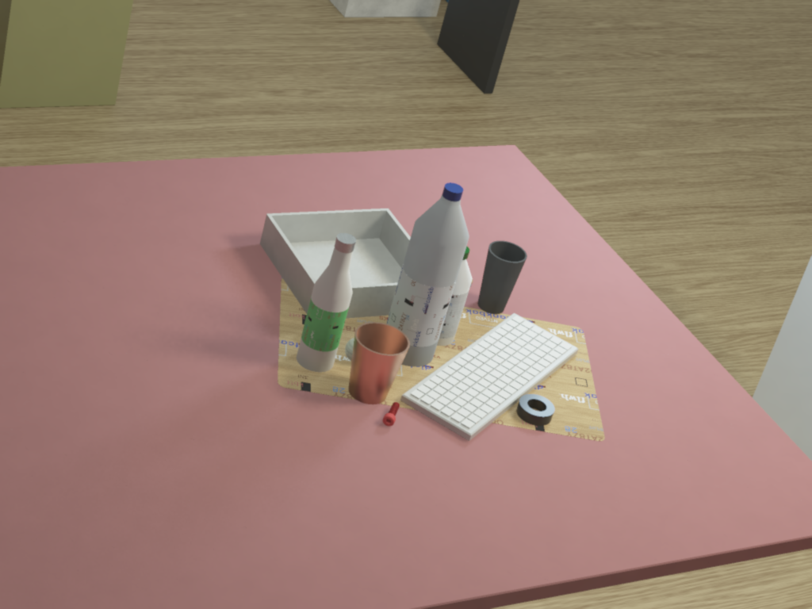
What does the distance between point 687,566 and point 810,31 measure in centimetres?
436.6

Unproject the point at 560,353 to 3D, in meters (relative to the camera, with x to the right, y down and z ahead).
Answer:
(0.256, 0.081, 3.139)

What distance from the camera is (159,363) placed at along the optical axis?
2.881m

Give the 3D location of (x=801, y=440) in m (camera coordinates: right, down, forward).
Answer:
(0.905, 0.311, 4.334)

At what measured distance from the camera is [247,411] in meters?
2.835

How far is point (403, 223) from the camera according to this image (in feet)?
11.171

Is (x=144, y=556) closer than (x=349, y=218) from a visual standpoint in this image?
Yes

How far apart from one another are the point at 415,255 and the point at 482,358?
0.238 m

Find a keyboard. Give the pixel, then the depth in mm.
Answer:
[489,376], 3032 mm

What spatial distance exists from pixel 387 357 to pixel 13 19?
236.5cm

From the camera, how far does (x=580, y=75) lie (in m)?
6.030

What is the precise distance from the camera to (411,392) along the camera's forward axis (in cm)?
295.0

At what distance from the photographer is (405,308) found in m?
2.982

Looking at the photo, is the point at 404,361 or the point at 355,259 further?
the point at 355,259

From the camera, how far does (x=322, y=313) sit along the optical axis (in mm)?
2901

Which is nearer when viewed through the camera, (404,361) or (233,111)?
(404,361)

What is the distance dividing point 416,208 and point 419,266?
535 mm

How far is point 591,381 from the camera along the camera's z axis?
10.242ft
